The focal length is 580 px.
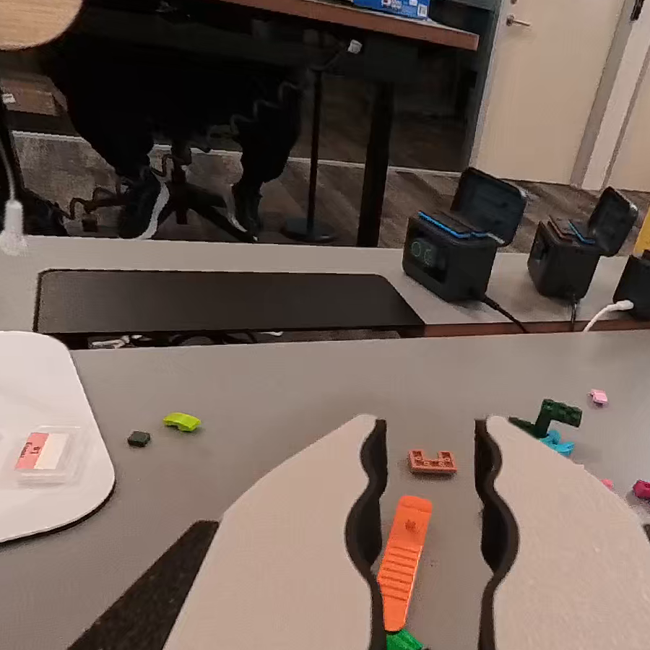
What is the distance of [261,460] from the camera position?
11.58 inches

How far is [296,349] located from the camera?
39.8 centimetres

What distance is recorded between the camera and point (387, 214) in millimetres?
3225

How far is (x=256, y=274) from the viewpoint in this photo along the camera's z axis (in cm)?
50.3

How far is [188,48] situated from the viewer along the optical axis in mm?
1534

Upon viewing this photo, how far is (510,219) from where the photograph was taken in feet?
1.642

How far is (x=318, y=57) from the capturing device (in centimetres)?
158.4

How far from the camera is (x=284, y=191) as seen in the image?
3278 mm
